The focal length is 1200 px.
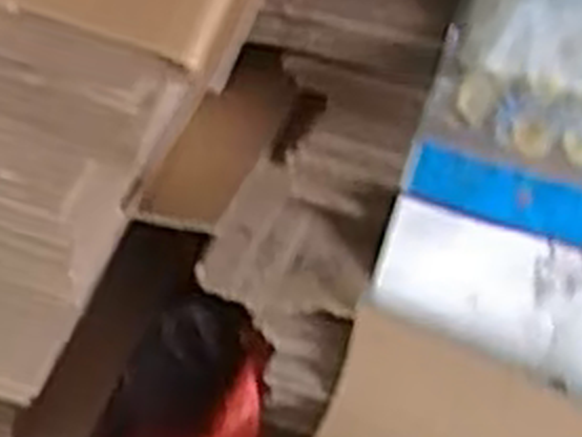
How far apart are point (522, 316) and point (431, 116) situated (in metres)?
0.14

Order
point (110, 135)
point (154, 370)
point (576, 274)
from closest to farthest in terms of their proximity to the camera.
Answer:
point (110, 135) → point (576, 274) → point (154, 370)

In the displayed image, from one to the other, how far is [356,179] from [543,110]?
0.450ft

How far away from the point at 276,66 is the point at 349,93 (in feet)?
0.16

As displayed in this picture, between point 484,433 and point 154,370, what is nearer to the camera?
point 484,433

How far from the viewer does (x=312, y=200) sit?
0.77 m

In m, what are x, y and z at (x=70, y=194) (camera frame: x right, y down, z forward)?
(-0.130, -0.014, 0.703)

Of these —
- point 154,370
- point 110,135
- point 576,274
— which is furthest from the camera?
point 154,370

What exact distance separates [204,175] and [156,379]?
0.20m

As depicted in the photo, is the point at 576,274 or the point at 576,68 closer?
the point at 576,68

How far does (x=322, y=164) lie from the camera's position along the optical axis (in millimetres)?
756

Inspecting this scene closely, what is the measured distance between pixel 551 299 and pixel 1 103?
0.34 metres

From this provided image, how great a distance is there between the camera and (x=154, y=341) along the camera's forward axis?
36.91 inches

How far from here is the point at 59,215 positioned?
2.358 ft

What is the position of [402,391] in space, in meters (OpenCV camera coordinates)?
(0.069, 0.108, 0.755)

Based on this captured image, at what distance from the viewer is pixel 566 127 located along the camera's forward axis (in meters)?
0.66

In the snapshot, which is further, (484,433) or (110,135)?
(484,433)

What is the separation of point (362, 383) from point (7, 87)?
0.948 ft

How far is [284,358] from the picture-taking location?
2.578 feet

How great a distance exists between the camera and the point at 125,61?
596mm

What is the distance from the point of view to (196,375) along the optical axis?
3.140 feet

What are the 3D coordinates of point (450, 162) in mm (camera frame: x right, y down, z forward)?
(90, -31, 692)

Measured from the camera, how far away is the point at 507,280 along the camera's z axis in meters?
0.74
